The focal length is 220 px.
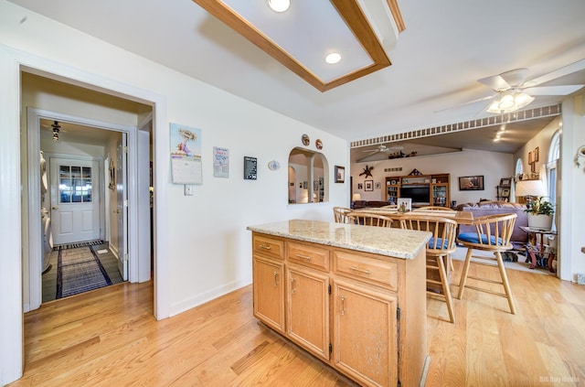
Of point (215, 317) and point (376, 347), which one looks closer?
point (376, 347)

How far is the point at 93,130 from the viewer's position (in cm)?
374

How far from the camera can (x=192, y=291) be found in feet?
7.27

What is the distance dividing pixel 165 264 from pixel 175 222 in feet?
1.28

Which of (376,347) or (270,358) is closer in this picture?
(376,347)

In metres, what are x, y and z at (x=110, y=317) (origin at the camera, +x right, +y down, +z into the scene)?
(-1.70, 1.15, 2.03)

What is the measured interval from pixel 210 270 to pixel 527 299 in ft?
11.0

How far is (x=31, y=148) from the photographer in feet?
7.00

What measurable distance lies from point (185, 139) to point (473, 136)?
7206mm

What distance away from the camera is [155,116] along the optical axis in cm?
198

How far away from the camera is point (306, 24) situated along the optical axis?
121 centimetres

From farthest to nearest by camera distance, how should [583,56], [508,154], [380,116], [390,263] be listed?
[508,154]
[380,116]
[583,56]
[390,263]

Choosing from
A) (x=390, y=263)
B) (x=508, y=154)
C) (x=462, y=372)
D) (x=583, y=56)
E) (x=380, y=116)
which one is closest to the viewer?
(x=390, y=263)

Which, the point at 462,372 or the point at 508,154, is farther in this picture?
the point at 508,154

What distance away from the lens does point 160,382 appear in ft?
4.36

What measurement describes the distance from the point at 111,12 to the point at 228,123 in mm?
1261

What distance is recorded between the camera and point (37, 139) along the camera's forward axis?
219 centimetres

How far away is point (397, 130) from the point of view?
4.07 m

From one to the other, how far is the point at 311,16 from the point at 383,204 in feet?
25.8

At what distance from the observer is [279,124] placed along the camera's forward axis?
3.18m

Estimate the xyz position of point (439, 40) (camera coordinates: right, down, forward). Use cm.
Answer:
(112, -116, 166)

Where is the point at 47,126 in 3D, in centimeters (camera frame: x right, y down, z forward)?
(-404, -110, 358)

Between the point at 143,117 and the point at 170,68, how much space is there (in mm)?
970
